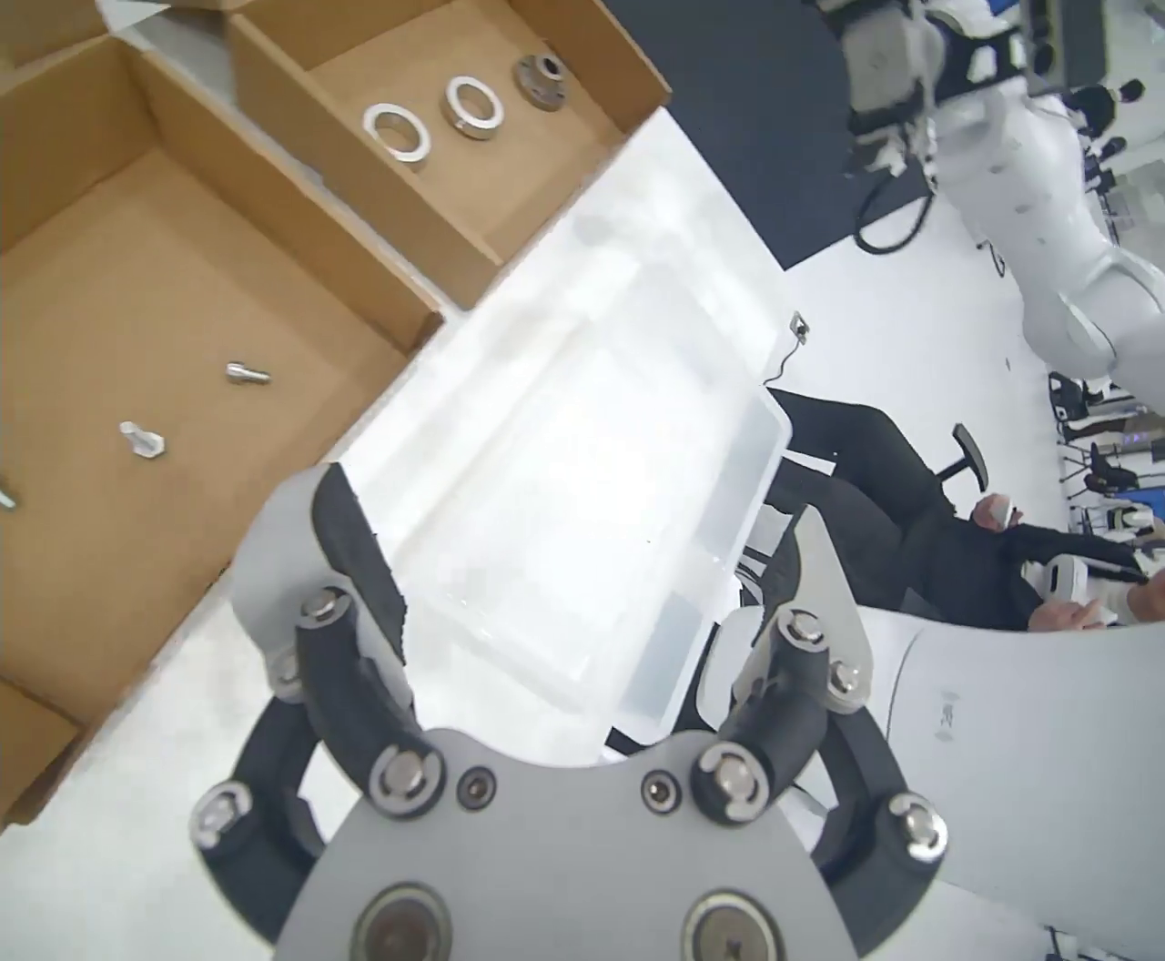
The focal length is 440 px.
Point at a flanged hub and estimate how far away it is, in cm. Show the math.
Pixel: (541, 70)
Edges: (538, 55), (542, 110)
Size in the image = sqrt((542 - 538)**2 + (110 - 55)**2) = 55 px
Physical size ~ 4.7 cm
Distance from the camera = focal length * physical size / size in the image = 440 * 4.7 / 55 = 37.6 cm
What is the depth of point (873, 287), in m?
2.46
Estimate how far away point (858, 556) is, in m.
1.06
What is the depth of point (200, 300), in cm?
25.4
